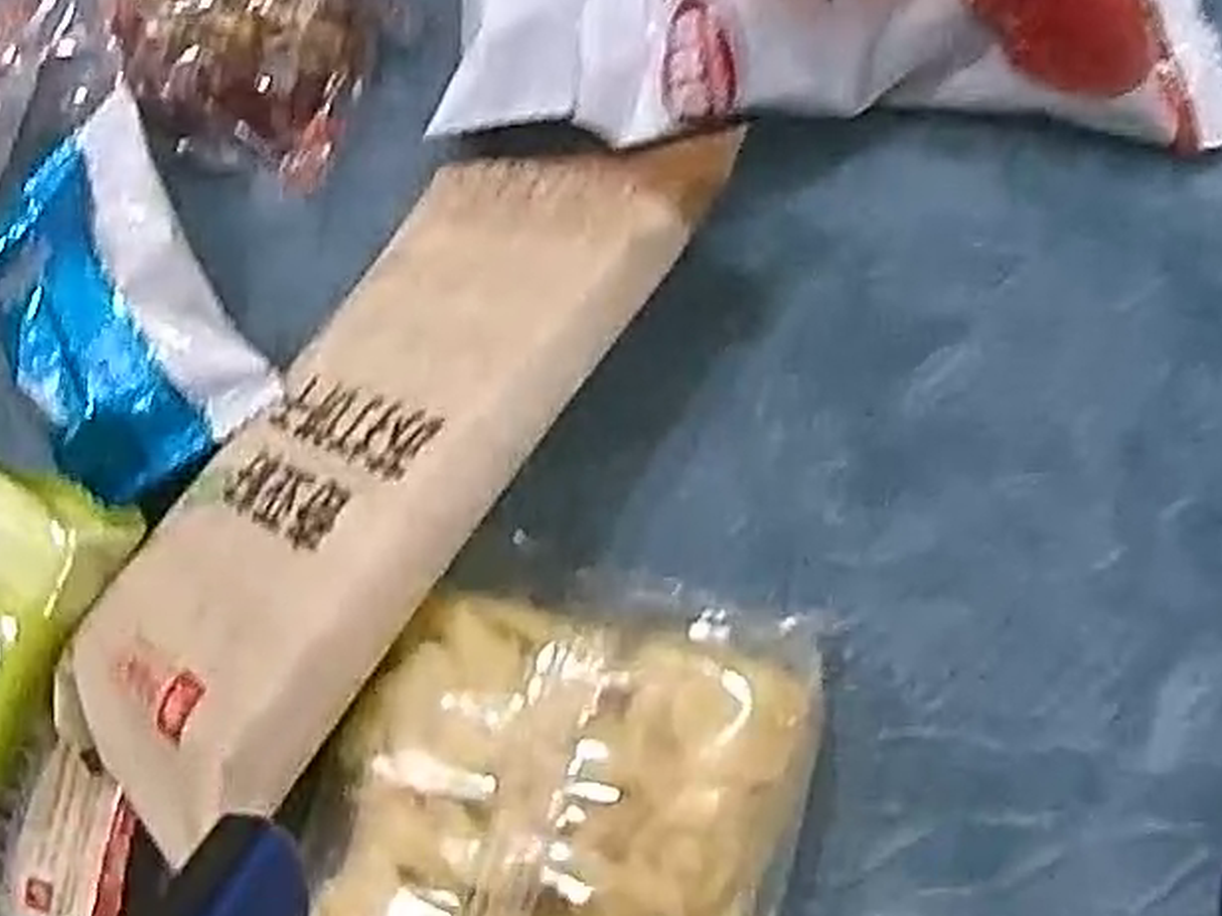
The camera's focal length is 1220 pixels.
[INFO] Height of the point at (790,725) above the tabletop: 2.3 centimetres
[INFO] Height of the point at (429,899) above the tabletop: 2.7 centimetres
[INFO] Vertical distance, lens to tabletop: 17.7 centimetres
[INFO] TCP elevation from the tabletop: 4.3 centimetres
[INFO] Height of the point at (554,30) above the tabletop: 1.7 centimetres
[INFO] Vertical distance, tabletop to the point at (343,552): 3.4 centimetres
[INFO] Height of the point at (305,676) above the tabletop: 3.5 centimetres
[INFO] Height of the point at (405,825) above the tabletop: 2.7 centimetres
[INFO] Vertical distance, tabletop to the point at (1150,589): 0.0 centimetres
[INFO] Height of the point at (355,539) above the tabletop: 3.4 centimetres
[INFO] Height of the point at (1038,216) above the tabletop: 0.0 centimetres
